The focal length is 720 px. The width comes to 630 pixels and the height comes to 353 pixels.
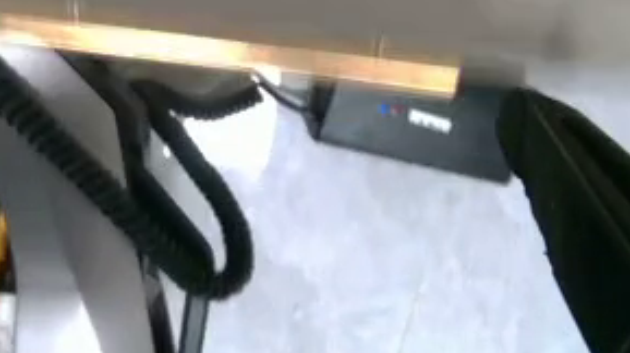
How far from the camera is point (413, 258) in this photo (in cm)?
82.9

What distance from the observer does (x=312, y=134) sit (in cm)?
74.0

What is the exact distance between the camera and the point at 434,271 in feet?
2.739

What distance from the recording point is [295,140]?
73.8 centimetres

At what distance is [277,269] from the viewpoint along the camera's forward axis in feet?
2.648

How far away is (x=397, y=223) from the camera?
809 millimetres

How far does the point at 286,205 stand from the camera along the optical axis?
2.540 ft

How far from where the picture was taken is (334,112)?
0.726m

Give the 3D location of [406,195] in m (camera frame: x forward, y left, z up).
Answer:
(0.799, -0.093, -0.018)

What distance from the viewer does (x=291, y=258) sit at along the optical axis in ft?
2.640

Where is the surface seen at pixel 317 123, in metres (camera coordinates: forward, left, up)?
(0.735, 0.001, 0.055)
